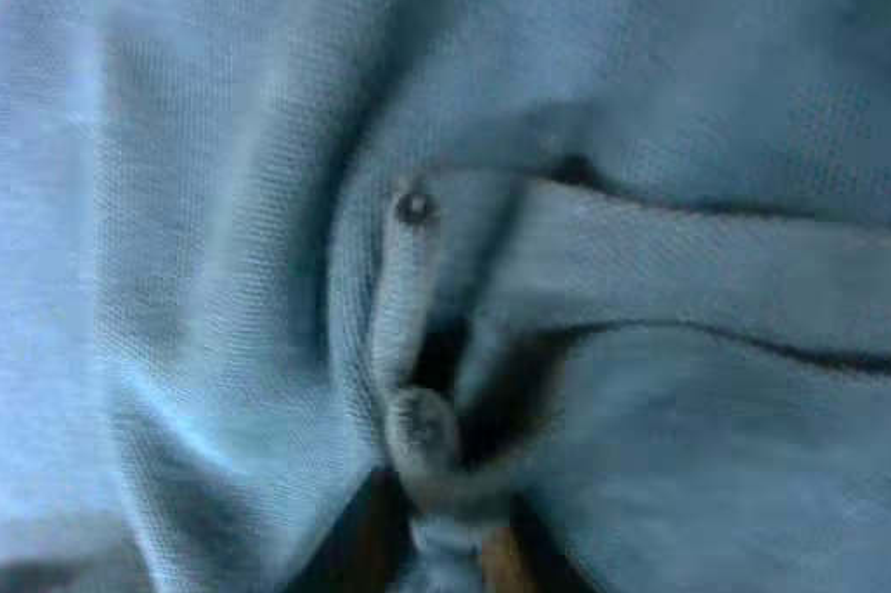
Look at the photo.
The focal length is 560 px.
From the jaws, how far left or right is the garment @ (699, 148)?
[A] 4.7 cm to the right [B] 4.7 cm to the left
[A]
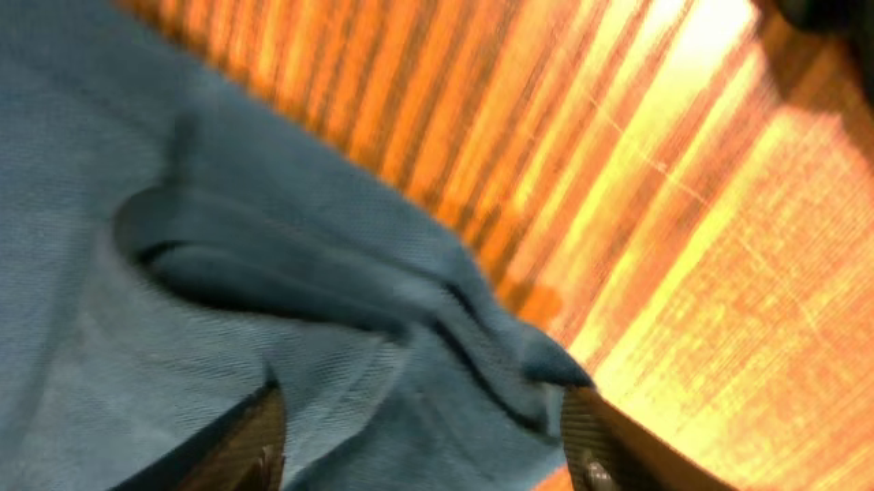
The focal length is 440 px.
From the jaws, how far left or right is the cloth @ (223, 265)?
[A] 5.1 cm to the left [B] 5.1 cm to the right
[A]
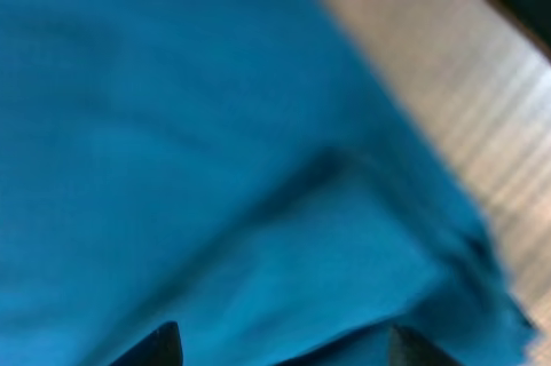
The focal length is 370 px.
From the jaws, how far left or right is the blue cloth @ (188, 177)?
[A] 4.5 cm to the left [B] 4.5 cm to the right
[A]
